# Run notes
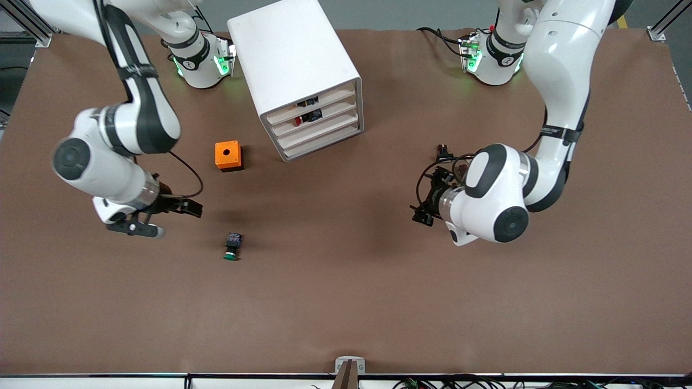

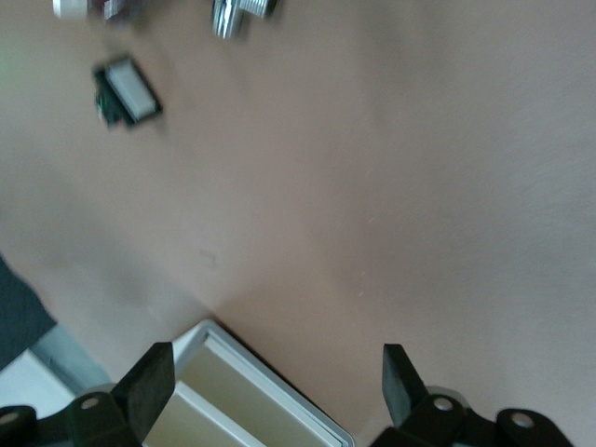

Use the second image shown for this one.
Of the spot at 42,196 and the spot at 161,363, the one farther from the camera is the spot at 42,196.
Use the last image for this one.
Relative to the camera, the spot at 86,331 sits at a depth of 69.2 cm.
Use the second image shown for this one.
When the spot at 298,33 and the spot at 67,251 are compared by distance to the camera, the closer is the spot at 298,33.
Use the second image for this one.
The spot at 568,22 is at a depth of 17.9 cm.
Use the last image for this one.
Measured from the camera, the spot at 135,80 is 29.6 cm away.
